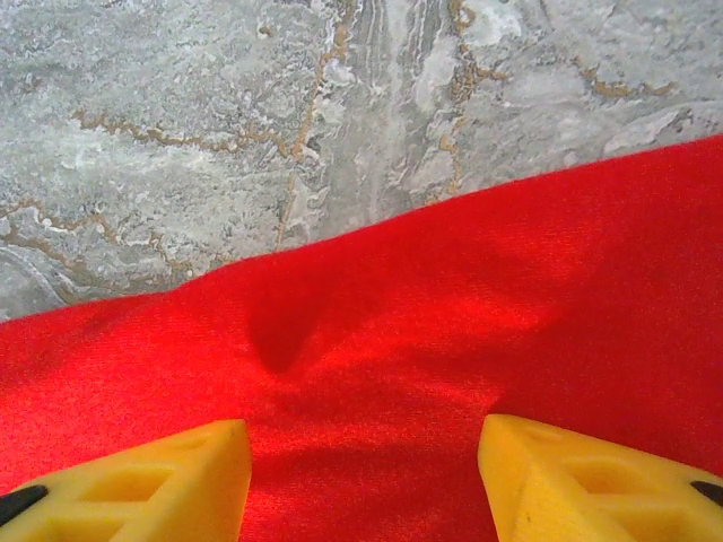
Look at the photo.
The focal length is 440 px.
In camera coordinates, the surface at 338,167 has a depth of 4.2 in.
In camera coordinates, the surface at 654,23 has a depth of 3.5 in.
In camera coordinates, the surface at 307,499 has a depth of 3.9 in.
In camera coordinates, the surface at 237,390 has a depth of 4.1 in.
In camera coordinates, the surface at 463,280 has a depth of 3.6 in.
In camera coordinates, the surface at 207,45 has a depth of 4.6 in.
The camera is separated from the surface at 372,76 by 4.1 in.
